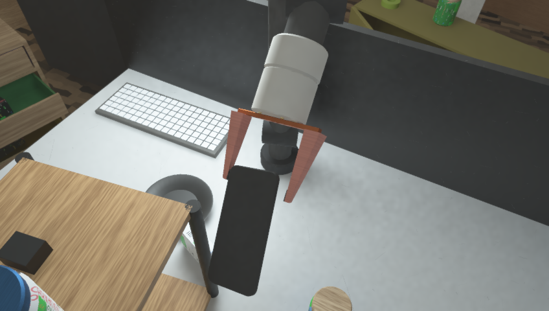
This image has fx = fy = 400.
What depth does the camera see the keyboard located at (x=168, y=118) at, in millimetres? Roughly is fine. Tell me briefly.
=> Approximately 1003 millimetres.
Does the gap between the lens and the surface at (x=119, y=89) exceed 500 millimetres? Return a boolean.
=> true
So how much further back is the block located at (x=24, y=253) than the surface at (x=52, y=309), then, in millimetres? Roughly is fine. Tell me briefly.
=> Close to 73 millimetres.
Please determine whether the surface at (x=209, y=162) is closer to the camera than the phone located at (x=243, y=229). Return a boolean.
=> false
delta depth the surface at (x=500, y=43) vs the surface at (x=474, y=194), in millimetres? Roughly is fine. Tell me briefly.
=> Looks like 437 millimetres.
distance from camera to the surface at (x=91, y=7), in millimetres? Roughly is fine. Tell me briefly.
=> About 2136 millimetres from the camera.
how far is the keyboard located at (x=168, y=118) from the block located at (x=24, y=253) in real life
Measure in millimetres. Roughly is fine. Tell me briefly.
=> ~597 millimetres
The surface at (x=102, y=196) — depth, in millimetres? Roughly is fine. Tell me briefly.
=> 521 millimetres.
